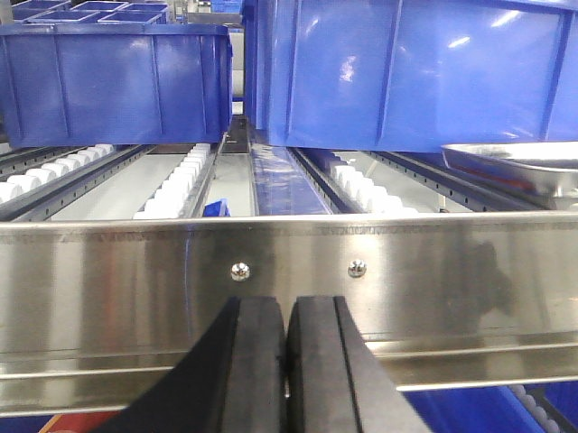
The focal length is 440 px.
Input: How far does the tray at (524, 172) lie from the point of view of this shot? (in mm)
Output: Depth: 345 millimeters.
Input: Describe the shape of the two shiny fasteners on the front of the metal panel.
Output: They are round with domed heads.
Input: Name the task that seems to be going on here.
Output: Handling bins on a roller conveyor or rack
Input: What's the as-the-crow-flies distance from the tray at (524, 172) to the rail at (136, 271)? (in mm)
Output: Roughly 295 millimeters in a straight line.
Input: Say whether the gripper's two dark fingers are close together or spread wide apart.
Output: The two dark fingers are close together, with only a narrow gap between them.
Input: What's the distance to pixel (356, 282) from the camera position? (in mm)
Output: Approximately 218 millimeters.
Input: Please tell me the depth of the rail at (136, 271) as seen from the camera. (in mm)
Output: About 207 millimeters from the camera.
